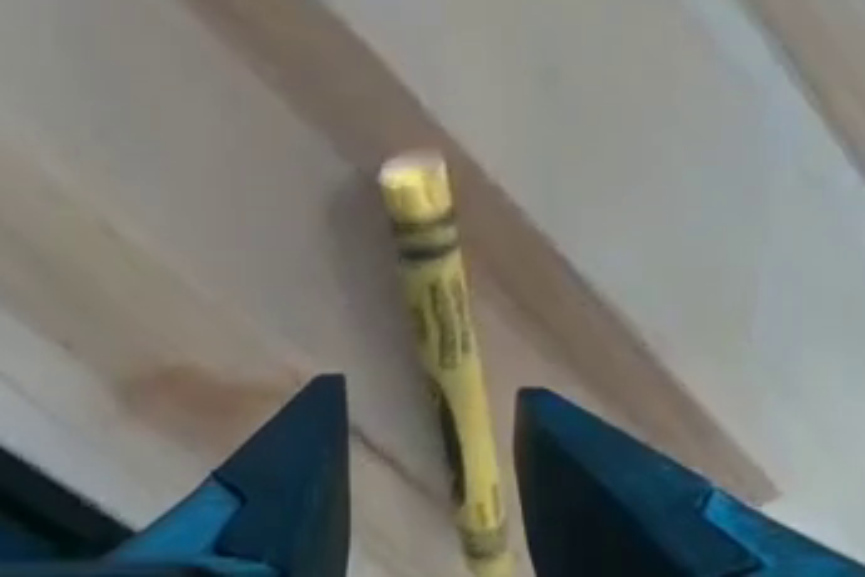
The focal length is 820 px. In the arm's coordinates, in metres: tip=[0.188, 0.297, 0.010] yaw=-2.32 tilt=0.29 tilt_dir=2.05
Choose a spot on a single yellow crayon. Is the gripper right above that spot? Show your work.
Single yellow crayon: at (442, 357)
Where the gripper would land: (454, 358)
Error right in the picture ≈ -0.002 m
Error up in the picture ≈ -0.001 m
Picture right, in the arm's axes = (cos(yaw), sin(yaw)) = (cos(-2.32), sin(-2.32)) = (-0.681, -0.732)
Picture up, in the arm's axes = (-sin(yaw), cos(yaw)) = (0.732, -0.681)
Move = error right × picture right + error up × picture up = -0.002 × (-0.681, -0.732) + (-0.001) × (0.732, -0.681) = (0.001, 0.002) m
Goal = tip + move = (0.188, 0.297) + (0.001, 0.002) = (0.189, 0.299) m
Distance to move = √(0.001² + 0.002²) = 0.002 m
Lined up (within 0.02 m)? 0.002 < 0.02, so yes
